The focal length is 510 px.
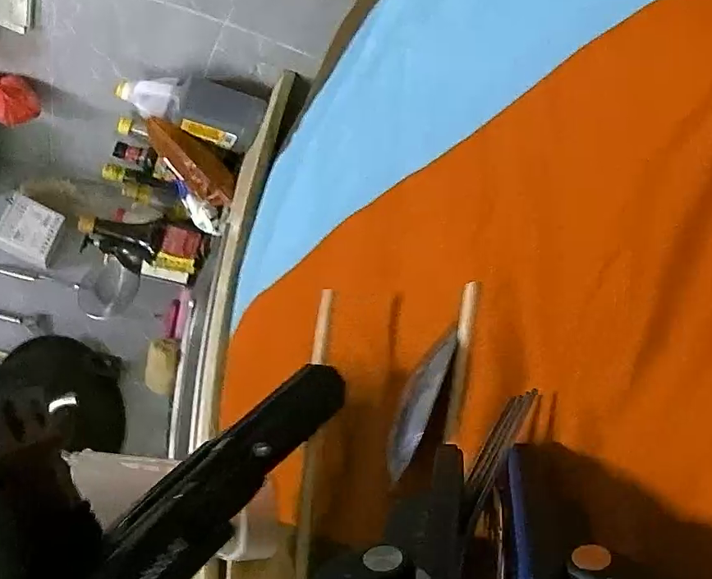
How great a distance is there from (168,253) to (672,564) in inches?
36.57

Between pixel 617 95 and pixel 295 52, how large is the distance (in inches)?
27.42

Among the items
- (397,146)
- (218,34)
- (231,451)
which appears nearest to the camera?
(231,451)

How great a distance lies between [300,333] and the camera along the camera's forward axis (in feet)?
0.88

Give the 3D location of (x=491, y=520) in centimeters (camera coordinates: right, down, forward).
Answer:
(3.1, 5.7, 11.2)

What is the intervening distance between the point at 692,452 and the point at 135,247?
38.17 inches

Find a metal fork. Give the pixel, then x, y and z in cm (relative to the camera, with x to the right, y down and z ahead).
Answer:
(504, 434), at (3.5, 3.5, 11.3)

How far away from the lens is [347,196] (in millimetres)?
252

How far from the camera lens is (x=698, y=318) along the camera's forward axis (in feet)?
0.27

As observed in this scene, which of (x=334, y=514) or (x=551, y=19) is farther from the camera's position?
(x=334, y=514)

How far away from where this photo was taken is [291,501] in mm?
252

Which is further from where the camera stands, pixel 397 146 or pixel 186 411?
pixel 186 411

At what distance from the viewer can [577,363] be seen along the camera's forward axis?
0.11 metres

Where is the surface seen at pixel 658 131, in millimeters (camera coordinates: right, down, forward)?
(67, -39, 98)

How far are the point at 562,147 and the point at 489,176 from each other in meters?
0.03

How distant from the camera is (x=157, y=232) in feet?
2.95

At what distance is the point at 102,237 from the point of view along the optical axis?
948 millimetres

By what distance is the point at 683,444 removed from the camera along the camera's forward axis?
0.08 metres
